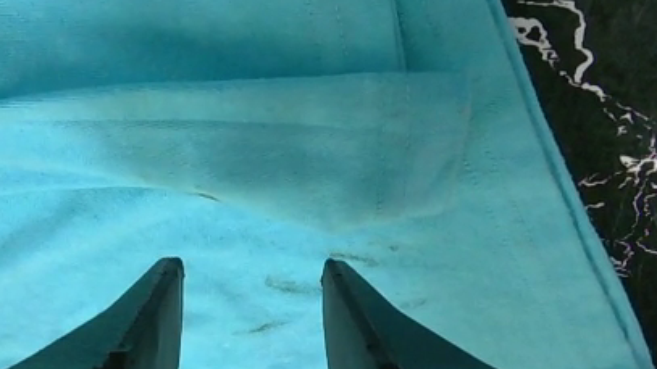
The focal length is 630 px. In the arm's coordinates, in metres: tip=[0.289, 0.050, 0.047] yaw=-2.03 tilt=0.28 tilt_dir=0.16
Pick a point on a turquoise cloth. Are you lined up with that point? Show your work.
Turquoise cloth: pixel (63, 42)
Going straight down, the gripper lands at: (268, 203)
Error right in the image ≈ -0.052 m
Error up in the image ≈ 0.041 m
Image right, in the arm's axes = (cos(yaw), sin(yaw)) = (cos(-2.03), sin(-2.03)) = (-0.443, -0.896)
Image up, in the arm's axes = (-sin(yaw), cos(yaw)) = (0.896, -0.443)
Move = error right × image right + error up × image up = -0.052 × (-0.443, -0.896) + 0.041 × (0.896, -0.443) = (0.060, 0.028) m
New position = tip + move = (0.289, 0.050) + (0.060, 0.028) = (0.349, 0.078) m
Distance to move = √(0.060² + 0.028²) = 0.066 m
Lined up (within 0.02 m)? 0.066 ≥ 0.02, so no
